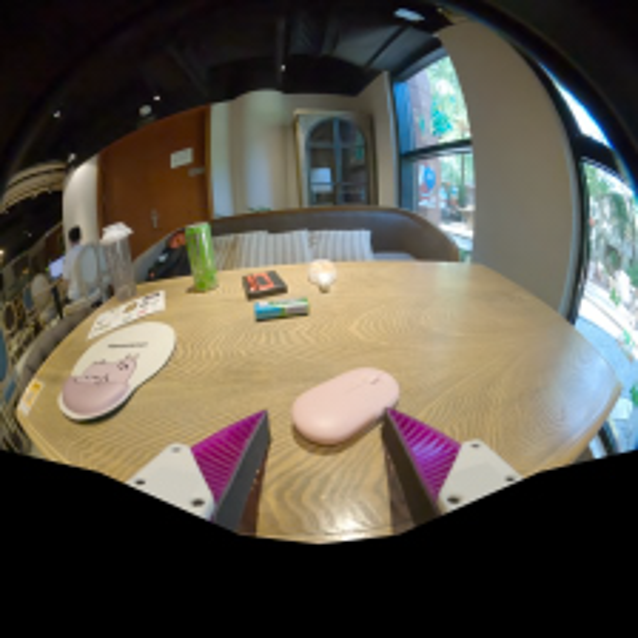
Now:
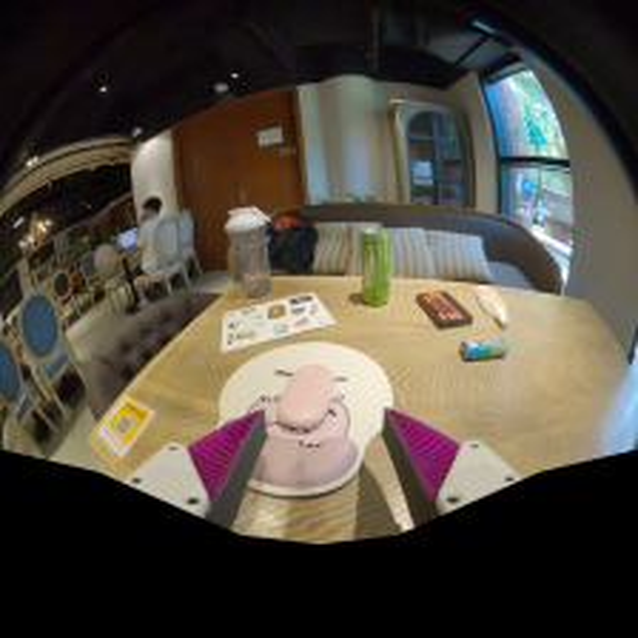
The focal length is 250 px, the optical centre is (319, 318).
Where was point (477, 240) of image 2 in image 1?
[363, 234]
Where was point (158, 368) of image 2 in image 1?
[52, 359]
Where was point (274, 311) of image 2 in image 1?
[130, 307]
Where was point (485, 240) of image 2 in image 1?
[373, 233]
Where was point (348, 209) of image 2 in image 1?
[238, 220]
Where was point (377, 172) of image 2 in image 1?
[279, 184]
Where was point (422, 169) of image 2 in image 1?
[322, 175]
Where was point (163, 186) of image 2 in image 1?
[87, 213]
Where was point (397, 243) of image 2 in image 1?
[278, 246]
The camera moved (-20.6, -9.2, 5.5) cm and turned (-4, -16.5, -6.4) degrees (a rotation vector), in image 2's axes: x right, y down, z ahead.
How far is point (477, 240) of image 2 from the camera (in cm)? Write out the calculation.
In image 1: (363, 234)
Lens distortion: too large to triangulate
Estimated depth ~ 117.0 cm
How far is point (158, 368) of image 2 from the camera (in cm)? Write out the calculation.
In image 1: (52, 359)
Lens distortion: too large to triangulate
Estimated depth ~ 38.6 cm
